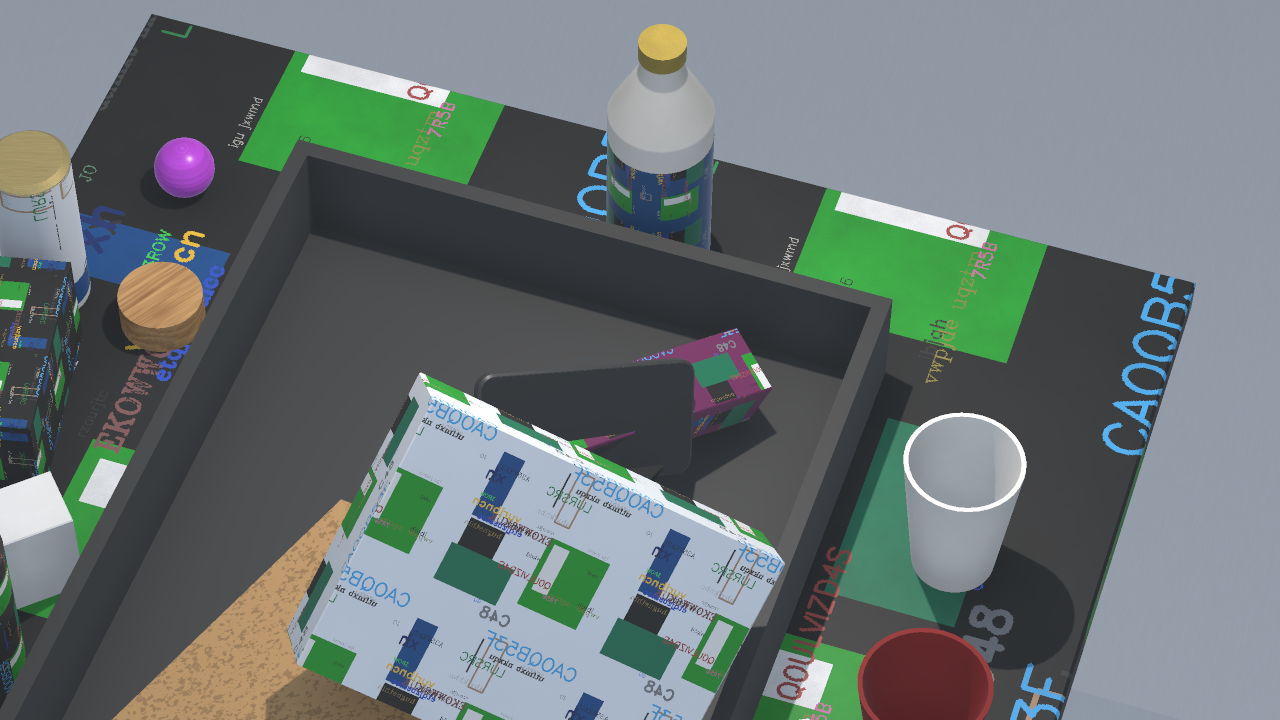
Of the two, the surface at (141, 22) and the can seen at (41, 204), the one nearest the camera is the can seen at (41, 204).
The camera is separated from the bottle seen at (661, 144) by 8.0 ft.
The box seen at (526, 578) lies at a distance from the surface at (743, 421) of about 1.1 ft.
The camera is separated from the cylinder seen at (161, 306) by 8.2 ft.
